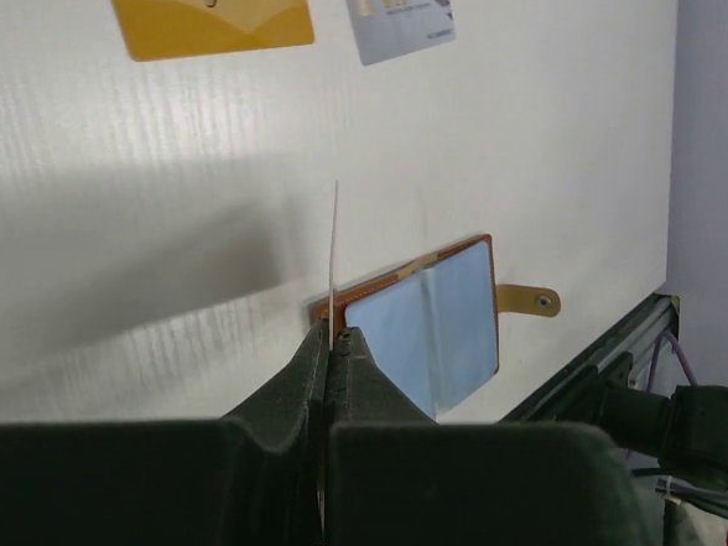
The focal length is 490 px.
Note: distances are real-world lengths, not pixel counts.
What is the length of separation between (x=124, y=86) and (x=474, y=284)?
0.223 meters

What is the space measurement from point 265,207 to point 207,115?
4.3 centimetres

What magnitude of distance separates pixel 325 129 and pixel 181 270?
0.309ft

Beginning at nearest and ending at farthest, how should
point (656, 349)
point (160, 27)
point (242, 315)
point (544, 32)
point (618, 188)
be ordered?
1. point (160, 27)
2. point (242, 315)
3. point (544, 32)
4. point (618, 188)
5. point (656, 349)

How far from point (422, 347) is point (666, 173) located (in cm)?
55.3

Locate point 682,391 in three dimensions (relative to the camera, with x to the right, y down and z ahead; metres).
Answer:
(0.307, 0.115, 0.462)

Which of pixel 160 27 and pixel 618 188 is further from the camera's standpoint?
pixel 618 188

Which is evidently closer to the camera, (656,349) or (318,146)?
(318,146)

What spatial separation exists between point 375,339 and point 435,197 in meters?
0.097

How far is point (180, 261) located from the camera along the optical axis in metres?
0.183

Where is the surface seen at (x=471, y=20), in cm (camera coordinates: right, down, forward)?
(6.7, -15.8, 30.1)

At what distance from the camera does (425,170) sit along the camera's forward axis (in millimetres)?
281

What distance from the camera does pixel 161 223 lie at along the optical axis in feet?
0.579

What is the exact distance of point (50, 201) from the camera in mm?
151

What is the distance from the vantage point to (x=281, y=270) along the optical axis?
21.6 centimetres

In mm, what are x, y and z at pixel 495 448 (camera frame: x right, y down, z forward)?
(9, 12, 33)

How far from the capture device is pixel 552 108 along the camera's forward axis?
15.39 inches

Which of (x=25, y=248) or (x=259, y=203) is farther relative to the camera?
(x=259, y=203)

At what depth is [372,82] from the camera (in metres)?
0.245

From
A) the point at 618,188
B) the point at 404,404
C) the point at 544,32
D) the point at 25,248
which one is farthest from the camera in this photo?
the point at 618,188

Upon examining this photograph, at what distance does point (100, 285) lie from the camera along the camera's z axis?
16.3cm

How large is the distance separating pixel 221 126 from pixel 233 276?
60mm

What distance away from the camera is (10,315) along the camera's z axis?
146 millimetres
